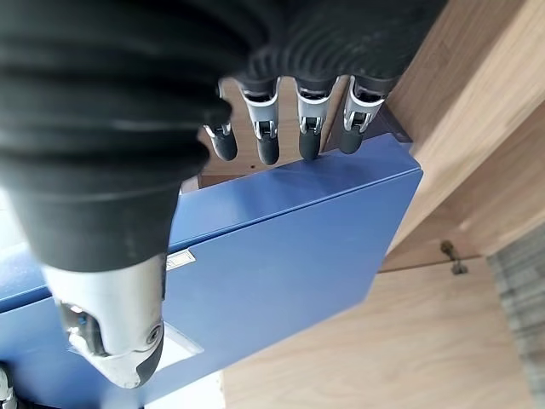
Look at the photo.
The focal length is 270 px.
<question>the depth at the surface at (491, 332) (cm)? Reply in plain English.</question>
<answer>The distance between the lens and the surface at (491, 332) is 71 centimeters.</answer>
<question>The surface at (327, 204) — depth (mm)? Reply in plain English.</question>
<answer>The surface at (327, 204) appears at a camera distance of 175 millimeters.</answer>
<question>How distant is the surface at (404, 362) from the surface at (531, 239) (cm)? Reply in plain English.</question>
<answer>Taking depth into account, the surface at (531, 239) and the surface at (404, 362) are 48 centimeters apart.</answer>
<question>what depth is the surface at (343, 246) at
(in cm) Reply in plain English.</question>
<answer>The z-distance from the camera to the surface at (343, 246) is 22 centimeters.</answer>
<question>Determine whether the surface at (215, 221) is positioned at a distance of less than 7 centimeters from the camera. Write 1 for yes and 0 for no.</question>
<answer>0</answer>
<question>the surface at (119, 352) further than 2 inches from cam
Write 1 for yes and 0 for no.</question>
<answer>1</answer>
